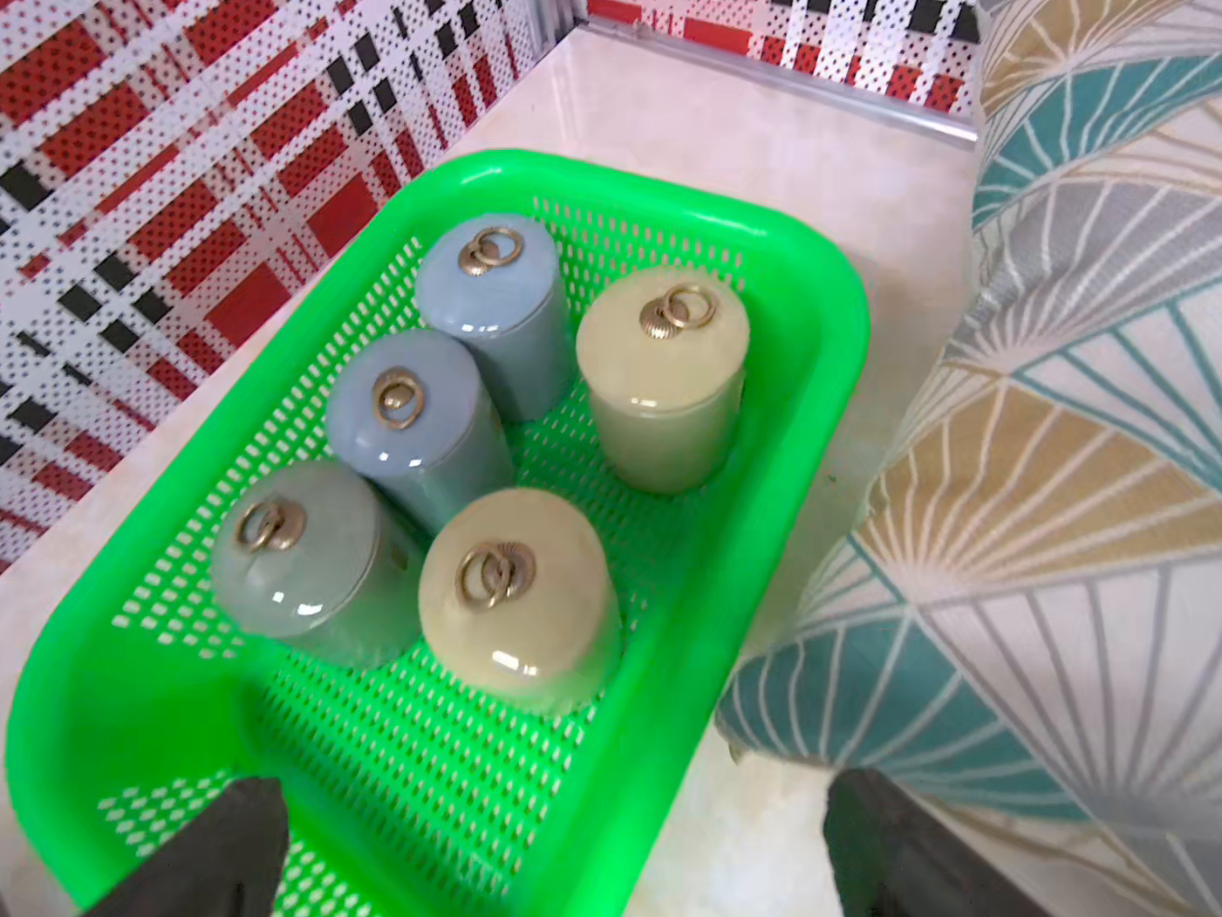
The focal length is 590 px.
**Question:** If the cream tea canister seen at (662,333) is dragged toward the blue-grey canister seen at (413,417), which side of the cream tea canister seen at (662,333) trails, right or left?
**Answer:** right

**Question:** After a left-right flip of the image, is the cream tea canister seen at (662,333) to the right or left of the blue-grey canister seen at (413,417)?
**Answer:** left

